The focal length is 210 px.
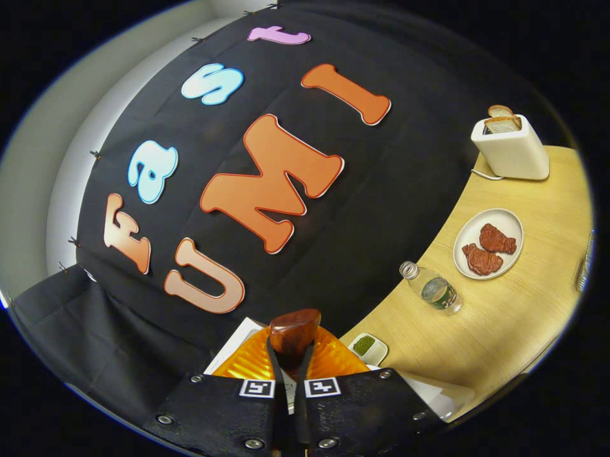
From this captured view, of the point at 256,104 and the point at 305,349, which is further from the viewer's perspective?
the point at 256,104

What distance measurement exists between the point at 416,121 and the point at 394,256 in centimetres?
52.6

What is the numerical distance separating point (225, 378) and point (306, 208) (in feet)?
1.76

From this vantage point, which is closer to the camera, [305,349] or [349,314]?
[305,349]

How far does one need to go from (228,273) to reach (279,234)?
0.770ft

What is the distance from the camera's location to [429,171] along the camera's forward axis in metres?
0.56

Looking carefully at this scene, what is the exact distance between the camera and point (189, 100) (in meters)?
0.48

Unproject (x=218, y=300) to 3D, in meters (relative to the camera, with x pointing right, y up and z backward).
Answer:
(-0.316, -0.305, -0.667)

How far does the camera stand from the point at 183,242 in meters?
0.59

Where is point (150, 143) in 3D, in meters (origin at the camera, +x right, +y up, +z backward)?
(-0.536, 0.351, -0.505)

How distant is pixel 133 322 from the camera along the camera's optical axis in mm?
591

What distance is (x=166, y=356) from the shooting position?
553 mm

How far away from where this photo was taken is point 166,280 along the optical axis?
2.084 feet

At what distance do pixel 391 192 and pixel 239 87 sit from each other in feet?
2.01

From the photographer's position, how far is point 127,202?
0.55m

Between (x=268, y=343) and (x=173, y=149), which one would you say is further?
(x=173, y=149)

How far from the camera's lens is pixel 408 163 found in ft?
1.83

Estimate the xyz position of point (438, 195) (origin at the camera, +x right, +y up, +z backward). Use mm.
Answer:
(461, 131, -584)

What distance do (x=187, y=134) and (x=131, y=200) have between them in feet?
1.17

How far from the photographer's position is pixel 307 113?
513 mm

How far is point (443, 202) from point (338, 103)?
0.50 m
